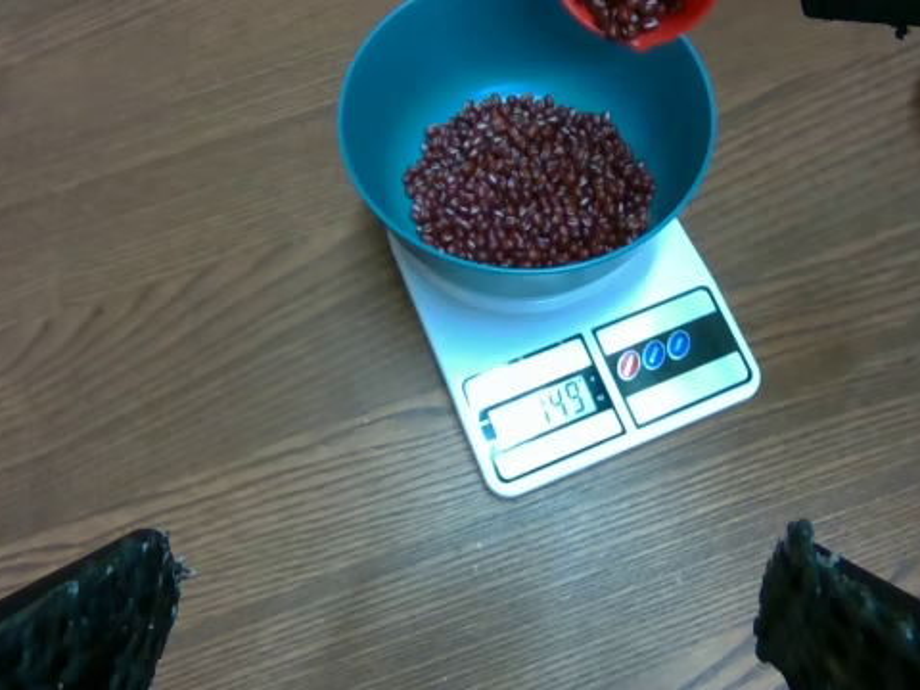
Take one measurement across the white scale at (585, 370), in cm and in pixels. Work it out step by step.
Real size ≈ 15.2 cm
Edge pixels: (441, 372), (704, 266)
Apparent size = √((704 − 441)² + (372 − 266)²) = 284 px
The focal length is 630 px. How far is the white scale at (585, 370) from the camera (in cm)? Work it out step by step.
Distance = focal length × real size / apparent size = 630 × 15.2 / 284 = 33.7 cm
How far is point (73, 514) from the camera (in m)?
0.321
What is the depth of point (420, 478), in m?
0.322
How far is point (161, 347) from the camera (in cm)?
35.3
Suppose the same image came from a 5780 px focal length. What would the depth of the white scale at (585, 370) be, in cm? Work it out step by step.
Distance = focal length × real size / apparent size = 5780 × 15.2 / 284 = 309.4 cm
